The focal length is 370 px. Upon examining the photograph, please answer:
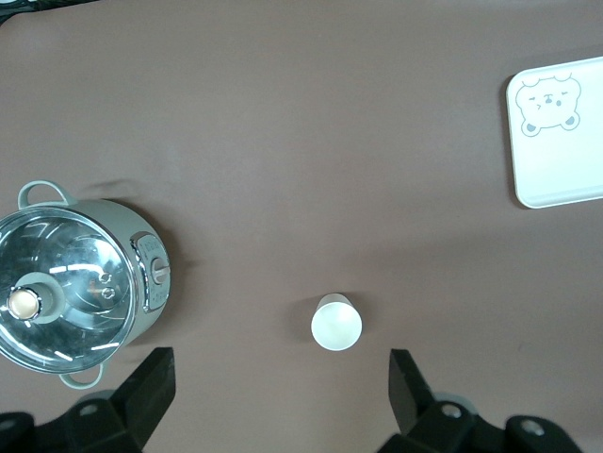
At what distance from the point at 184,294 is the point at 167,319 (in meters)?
0.06

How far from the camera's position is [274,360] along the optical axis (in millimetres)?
655

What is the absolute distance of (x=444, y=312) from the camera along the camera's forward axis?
63.4 cm

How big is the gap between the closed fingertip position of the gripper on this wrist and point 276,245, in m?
0.47

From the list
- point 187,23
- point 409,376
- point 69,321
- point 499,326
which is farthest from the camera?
point 499,326

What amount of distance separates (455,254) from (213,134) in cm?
45.7

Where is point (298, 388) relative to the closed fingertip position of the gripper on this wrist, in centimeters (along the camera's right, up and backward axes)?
(-0.1, -22.3, -49.6)

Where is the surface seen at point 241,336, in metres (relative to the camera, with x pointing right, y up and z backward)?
(-0.112, -0.189, -0.652)

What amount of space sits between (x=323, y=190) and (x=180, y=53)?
0.33m

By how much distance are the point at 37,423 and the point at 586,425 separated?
1.01 m

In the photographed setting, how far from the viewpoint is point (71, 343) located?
547 mm

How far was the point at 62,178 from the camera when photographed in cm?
62.8

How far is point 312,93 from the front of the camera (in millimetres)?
598

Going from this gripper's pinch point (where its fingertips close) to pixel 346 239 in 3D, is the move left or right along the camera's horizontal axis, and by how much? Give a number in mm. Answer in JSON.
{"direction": "right", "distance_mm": 81}

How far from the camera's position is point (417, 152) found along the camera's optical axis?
604mm

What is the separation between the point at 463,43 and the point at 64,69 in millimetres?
657

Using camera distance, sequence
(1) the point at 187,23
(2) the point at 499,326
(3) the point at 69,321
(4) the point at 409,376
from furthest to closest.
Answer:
(2) the point at 499,326 > (1) the point at 187,23 > (3) the point at 69,321 > (4) the point at 409,376

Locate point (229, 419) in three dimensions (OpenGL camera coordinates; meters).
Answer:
(-0.139, -0.349, -0.671)

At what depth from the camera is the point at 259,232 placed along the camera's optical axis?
2.062 feet

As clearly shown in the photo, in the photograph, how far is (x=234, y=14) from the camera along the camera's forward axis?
0.59m

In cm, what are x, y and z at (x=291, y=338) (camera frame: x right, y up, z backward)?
(-2.3, -19.1, -64.9)

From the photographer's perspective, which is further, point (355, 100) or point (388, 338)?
point (388, 338)

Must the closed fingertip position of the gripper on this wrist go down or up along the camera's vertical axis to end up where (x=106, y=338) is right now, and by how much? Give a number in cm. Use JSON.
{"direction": "down", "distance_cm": 10.1}

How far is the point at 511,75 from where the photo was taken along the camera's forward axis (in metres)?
0.58

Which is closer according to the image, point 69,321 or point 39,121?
point 69,321

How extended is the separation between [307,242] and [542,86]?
45.5cm

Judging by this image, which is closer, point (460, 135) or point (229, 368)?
point (460, 135)
